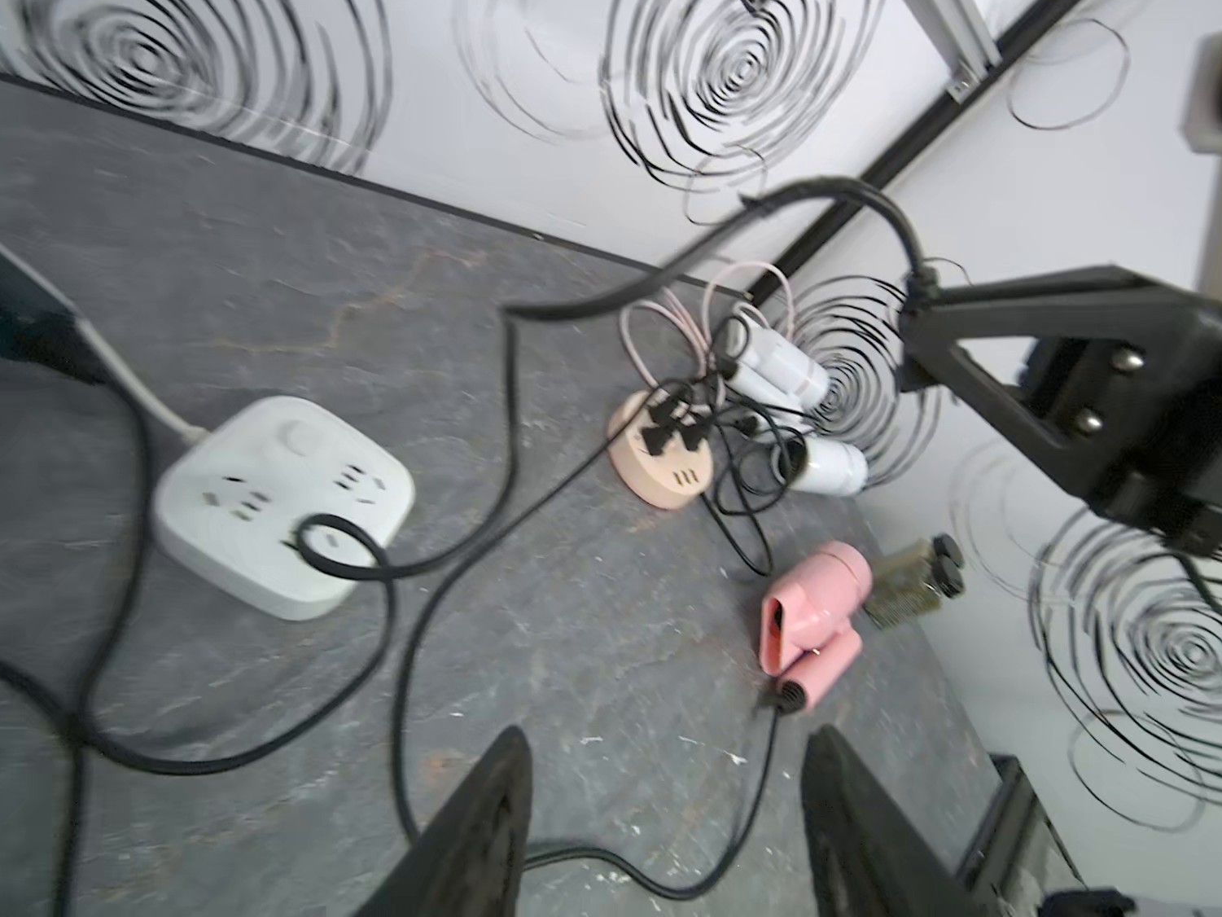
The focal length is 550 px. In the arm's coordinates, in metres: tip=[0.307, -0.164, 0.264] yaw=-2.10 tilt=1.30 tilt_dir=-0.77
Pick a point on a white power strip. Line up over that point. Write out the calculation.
White power strip: pixel (283, 463)
Where the gripper would land: (302, 884)
Offset right in the image ~ -0.084 m
Offset up in the image ~ 0.163 m
Image right, in the arm's axes = (cos(yaw), sin(yaw)) = (cos(-2.10), sin(-2.10)) = (-0.505, -0.863)
Image up, in the arm's axes = (-sin(yaw), cos(yaw)) = (0.863, -0.505)
Move = offset right * image right + offset up * image up = -0.084 * (-0.505, -0.863) + 0.163 * (0.863, -0.505) = (0.183, -0.010) m
New position = tip + move = (0.307, -0.164) + (0.183, -0.010) = (0.490, -0.174) m
Distance to move = sqrt(0.183**2 + (-0.010)**2) = 0.183 m
Already lined up (within 0.02 m)? 0.183 >= 0.02, so no
